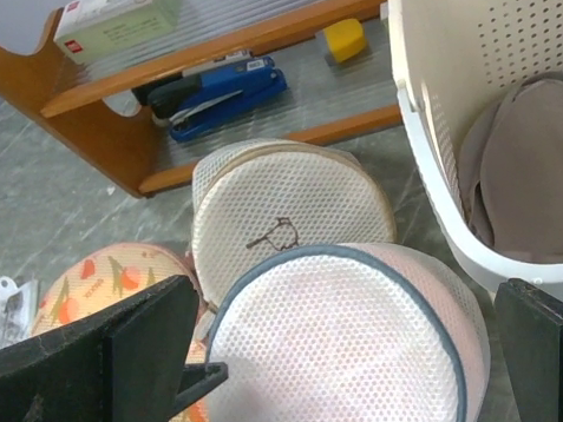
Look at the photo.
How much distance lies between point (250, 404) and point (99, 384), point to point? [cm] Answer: The distance is about 22.5 cm.
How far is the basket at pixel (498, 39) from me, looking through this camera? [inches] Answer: The camera is 15.2 in from the basket at pixel (498, 39).
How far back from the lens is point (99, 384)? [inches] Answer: Its depth is about 4.0 in.
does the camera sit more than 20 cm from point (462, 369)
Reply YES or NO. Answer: YES
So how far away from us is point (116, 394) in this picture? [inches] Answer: It's about 4.2 in away.
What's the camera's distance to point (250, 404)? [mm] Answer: Approximately 310 mm.
